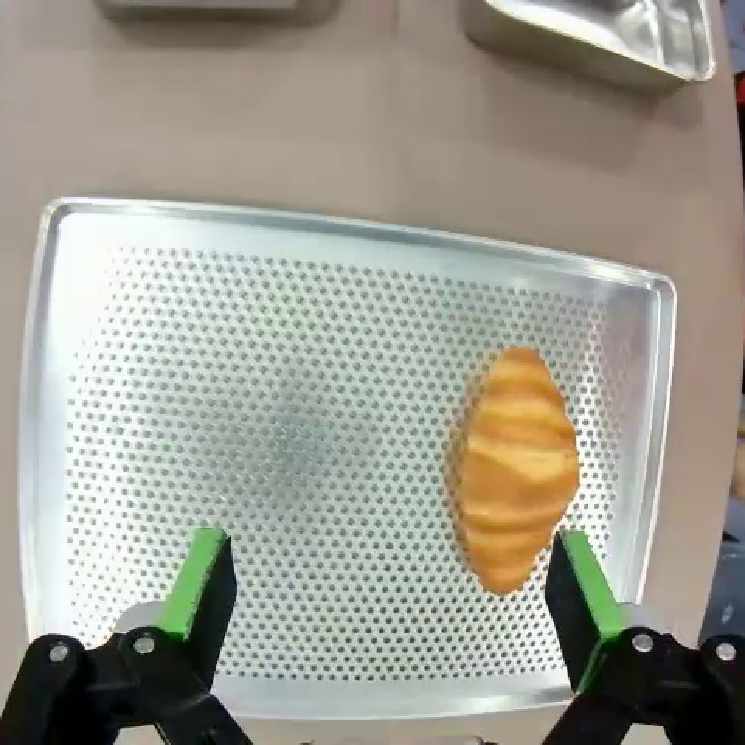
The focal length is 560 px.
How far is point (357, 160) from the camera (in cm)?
32.1
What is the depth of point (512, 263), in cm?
33.6
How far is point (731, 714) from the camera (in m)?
0.067
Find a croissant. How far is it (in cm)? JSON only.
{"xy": [514, 466], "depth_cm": 29.0}
